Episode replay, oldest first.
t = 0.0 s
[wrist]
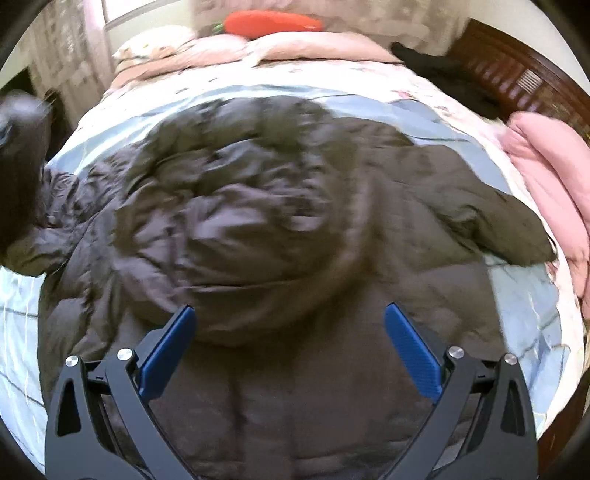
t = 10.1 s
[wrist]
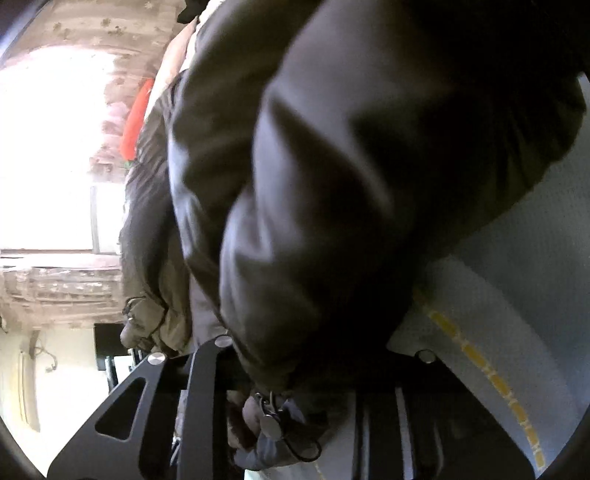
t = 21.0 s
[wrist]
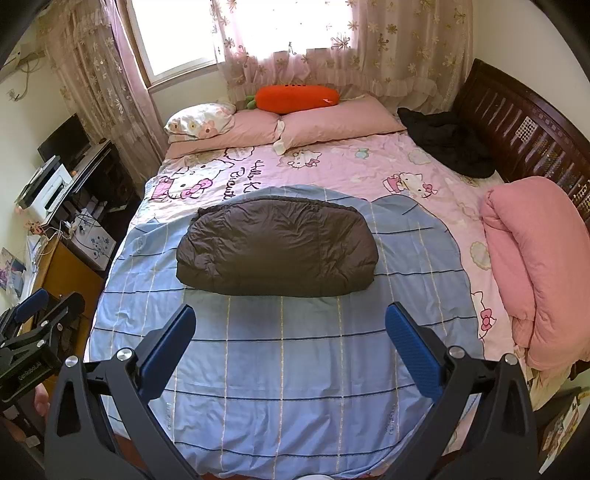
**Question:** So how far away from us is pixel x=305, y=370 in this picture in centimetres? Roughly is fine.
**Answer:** 50

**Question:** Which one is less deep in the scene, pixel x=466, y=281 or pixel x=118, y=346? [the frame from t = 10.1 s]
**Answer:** pixel x=466, y=281

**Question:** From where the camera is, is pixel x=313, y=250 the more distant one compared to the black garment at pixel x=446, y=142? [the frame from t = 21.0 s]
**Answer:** Nope

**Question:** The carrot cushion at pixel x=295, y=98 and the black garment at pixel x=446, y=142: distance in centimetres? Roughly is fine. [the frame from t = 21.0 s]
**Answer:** 83

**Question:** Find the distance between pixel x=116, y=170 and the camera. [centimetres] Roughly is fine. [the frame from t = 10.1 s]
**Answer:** 104

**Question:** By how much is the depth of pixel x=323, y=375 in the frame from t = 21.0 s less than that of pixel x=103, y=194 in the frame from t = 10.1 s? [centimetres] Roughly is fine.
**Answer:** 62

